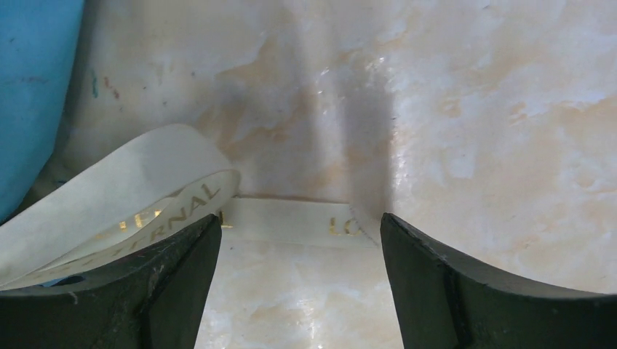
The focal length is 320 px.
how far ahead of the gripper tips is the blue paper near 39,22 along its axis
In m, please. That'd be 0.025 metres.
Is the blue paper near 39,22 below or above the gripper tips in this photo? In the photo, the blue paper near 39,22 is above the gripper tips.
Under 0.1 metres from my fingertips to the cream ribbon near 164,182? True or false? True
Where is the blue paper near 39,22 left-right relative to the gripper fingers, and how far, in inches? Around 3.3 inches left.
